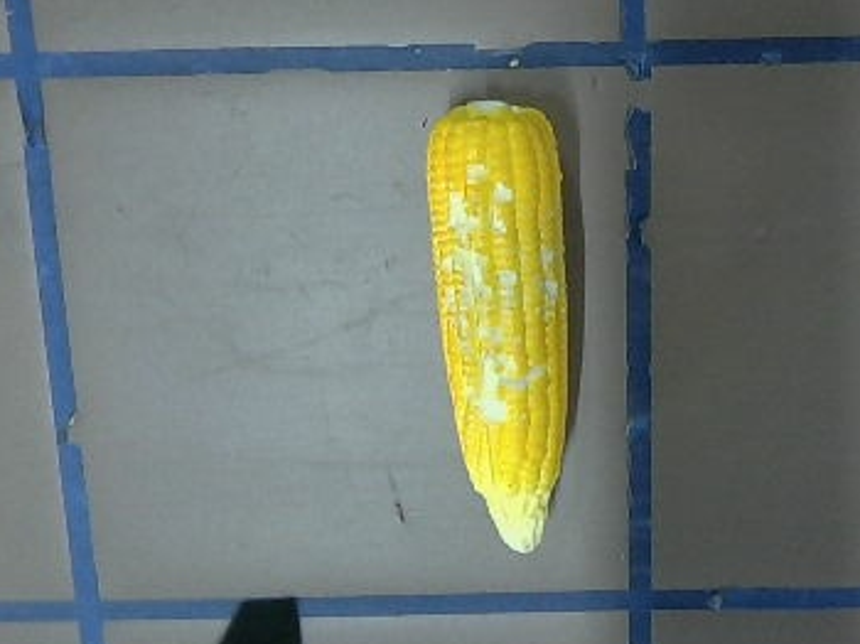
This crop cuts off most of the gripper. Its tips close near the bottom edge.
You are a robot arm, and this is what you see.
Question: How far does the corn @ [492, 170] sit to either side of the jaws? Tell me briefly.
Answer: Measured left/right from the fingertips, the corn sits 0.034m left.

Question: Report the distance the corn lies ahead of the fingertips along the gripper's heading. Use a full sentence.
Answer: The forward distance from the fingertips along the gripper's axis to the corn is 0.253m.

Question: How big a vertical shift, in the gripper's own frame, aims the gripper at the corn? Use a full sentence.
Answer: In the tool frame, the up-or-down offset from the tool line to the corn is 0.046m up.

